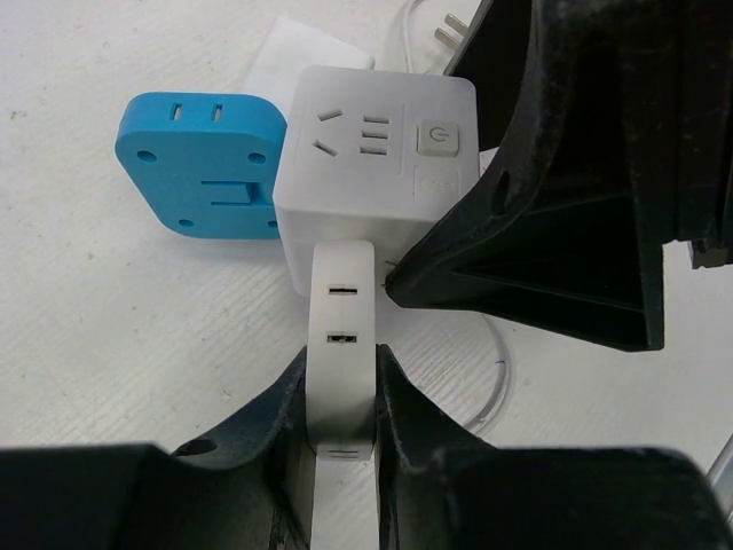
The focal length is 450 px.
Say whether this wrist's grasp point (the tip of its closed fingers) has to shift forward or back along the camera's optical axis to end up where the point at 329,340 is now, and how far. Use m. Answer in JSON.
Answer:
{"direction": "back", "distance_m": 0.041}

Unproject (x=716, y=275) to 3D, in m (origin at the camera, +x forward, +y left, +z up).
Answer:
(0.271, -0.210, 0.002)

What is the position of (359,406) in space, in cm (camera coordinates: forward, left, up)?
(10.2, 0.3, -2.9)

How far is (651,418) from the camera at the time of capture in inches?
9.52

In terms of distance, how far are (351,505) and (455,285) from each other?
0.414ft

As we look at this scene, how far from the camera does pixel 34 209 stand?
199 mm

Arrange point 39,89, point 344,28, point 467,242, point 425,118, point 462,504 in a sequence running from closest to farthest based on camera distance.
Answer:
1. point 462,504
2. point 467,242
3. point 425,118
4. point 39,89
5. point 344,28

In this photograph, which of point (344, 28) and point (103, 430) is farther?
point (344, 28)

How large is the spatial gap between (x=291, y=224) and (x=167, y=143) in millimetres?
49

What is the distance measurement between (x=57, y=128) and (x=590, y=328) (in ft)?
0.791

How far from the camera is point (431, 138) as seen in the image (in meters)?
0.132

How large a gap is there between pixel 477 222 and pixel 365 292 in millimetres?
34

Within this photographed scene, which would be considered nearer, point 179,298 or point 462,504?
point 462,504

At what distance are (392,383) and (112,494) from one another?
0.076m

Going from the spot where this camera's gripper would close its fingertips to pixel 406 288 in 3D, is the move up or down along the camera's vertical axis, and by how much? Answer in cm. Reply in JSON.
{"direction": "up", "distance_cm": 2.1}

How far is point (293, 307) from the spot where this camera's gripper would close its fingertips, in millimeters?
74

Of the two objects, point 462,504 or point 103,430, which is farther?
point 103,430

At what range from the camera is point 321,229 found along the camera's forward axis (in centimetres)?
12.7

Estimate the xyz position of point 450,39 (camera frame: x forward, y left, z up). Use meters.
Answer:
(0.259, -0.045, 0.140)

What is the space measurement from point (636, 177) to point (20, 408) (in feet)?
0.752

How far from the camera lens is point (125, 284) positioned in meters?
0.201

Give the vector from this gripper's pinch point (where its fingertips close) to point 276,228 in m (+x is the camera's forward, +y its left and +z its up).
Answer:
(0.035, 0.032, 0.045)

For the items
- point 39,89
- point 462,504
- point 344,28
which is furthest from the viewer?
point 344,28

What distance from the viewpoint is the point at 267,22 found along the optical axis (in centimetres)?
24.4

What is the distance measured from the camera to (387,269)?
0.146 metres

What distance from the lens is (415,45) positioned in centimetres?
26.1

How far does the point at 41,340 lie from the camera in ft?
0.620
